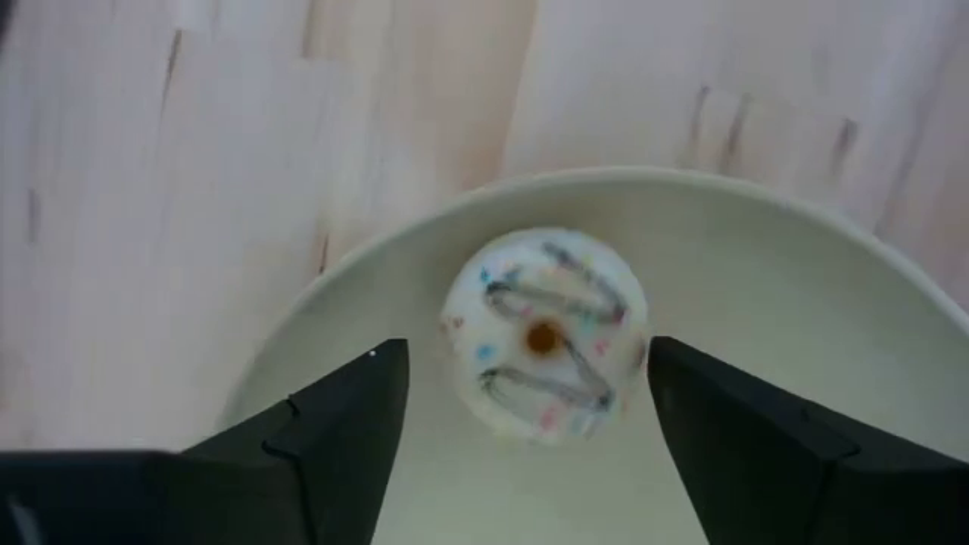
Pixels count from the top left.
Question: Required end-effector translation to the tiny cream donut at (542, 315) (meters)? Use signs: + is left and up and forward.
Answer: (-0.002, 0.011, 0.001)

